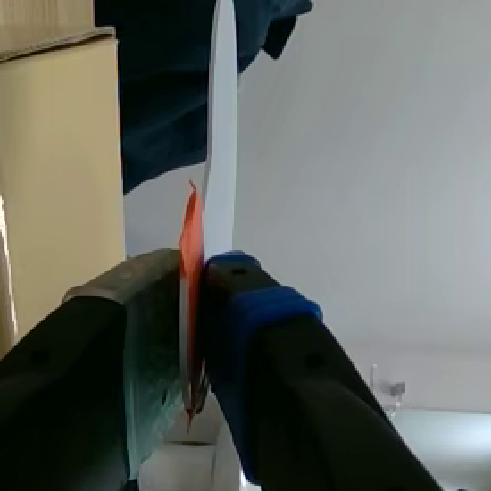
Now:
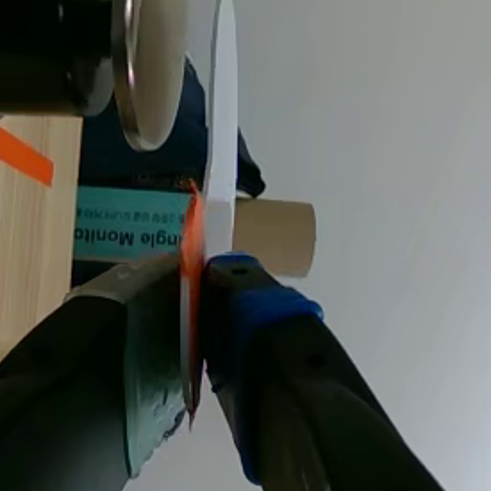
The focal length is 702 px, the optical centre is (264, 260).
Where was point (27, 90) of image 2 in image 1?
moved
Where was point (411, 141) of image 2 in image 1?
out of view
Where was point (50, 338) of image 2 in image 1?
on the gripper
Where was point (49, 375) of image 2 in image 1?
on the gripper
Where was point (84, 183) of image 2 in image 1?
out of view
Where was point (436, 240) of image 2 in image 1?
out of view
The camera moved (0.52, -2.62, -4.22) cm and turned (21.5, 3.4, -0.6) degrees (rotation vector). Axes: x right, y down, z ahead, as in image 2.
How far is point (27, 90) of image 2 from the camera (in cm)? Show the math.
Match in image 1: it moved, so can't triangulate
Depth by eye ≈ 13.7 cm
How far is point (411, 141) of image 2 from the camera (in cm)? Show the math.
Match in image 1: out of view, so can't triangulate
Depth by eye ≈ 112.7 cm
